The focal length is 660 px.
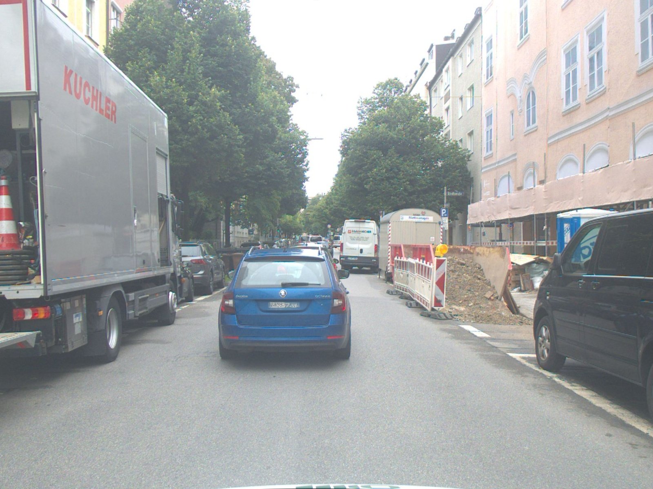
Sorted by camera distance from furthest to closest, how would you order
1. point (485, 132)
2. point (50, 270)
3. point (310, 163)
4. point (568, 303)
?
point (310, 163) → point (485, 132) → point (568, 303) → point (50, 270)

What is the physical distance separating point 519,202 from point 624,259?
18.9 meters

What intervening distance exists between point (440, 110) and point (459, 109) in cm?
687

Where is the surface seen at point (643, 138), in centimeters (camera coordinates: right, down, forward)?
(811, -259, 1702)

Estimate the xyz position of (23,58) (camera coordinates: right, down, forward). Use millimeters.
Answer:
(-2834, -1657, 6099)

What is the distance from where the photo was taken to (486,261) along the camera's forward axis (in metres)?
17.5

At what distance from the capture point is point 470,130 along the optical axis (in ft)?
138

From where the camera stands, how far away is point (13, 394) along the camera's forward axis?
6.64 metres

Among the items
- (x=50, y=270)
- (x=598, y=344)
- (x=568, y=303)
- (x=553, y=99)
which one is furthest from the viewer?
(x=553, y=99)

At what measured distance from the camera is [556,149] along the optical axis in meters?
23.1

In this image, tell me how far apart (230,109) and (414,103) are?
19.1 m

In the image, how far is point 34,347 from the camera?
6.03 m

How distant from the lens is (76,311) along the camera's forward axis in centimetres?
752

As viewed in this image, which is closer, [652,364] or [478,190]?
[652,364]

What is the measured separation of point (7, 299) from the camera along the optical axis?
277 inches

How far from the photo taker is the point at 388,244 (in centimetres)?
2685

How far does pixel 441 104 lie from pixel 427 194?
15384mm

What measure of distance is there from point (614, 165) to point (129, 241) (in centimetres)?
1454

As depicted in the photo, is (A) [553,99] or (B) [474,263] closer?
(B) [474,263]

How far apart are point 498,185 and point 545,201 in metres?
8.60

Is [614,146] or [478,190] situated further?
[478,190]

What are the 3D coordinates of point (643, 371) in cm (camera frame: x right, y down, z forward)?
(296, 113, 623)

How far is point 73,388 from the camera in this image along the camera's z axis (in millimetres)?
6858
